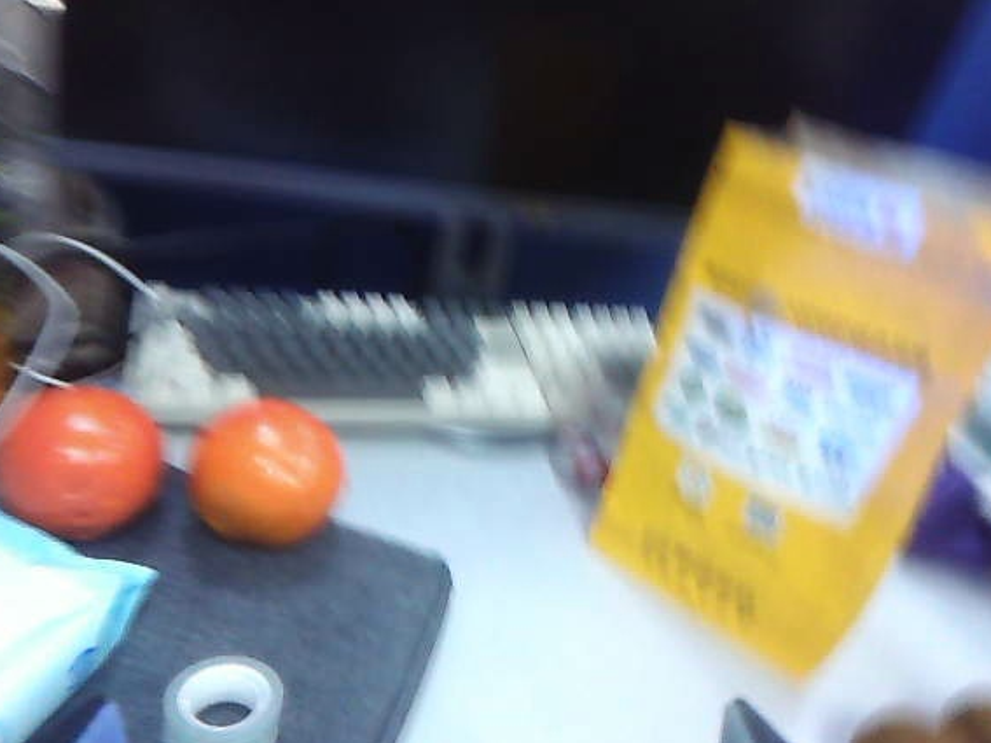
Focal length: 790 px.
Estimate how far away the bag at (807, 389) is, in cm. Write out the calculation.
Actual size ≈ 14.7 cm
Edges: (658, 334), (945, 440)
Size in pixels = √((945 − 658)² + (440 − 334)²) = 306 px
Depth = focal length × actual size / size in pixels = 790 × 14.7 / 306 = 38.0 cm
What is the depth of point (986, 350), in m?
0.344
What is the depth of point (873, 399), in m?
0.377
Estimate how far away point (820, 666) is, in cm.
46.7
